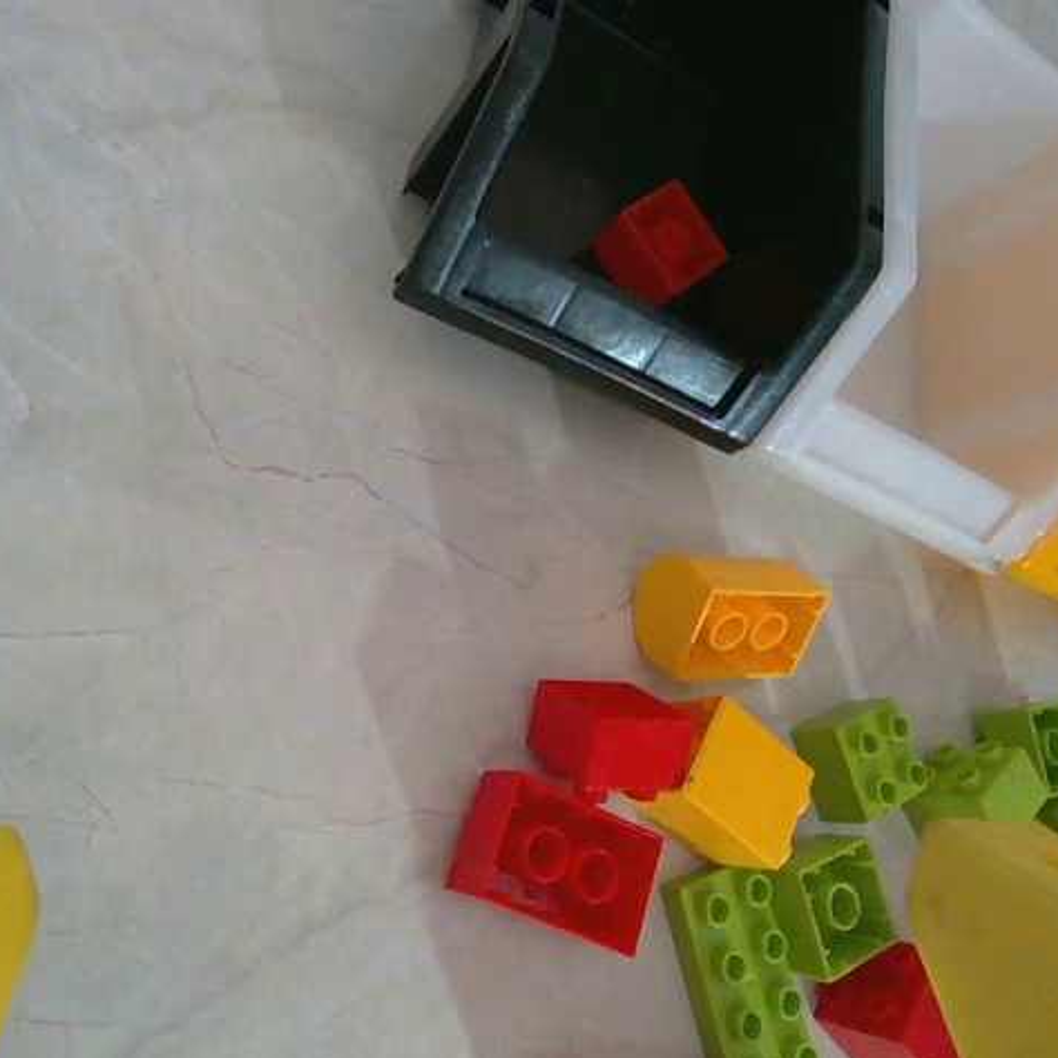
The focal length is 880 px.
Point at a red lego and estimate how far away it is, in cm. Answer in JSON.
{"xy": [565, 853], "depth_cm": 21.9}
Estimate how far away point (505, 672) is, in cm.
24.9
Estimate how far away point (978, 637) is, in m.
0.347
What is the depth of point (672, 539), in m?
0.288
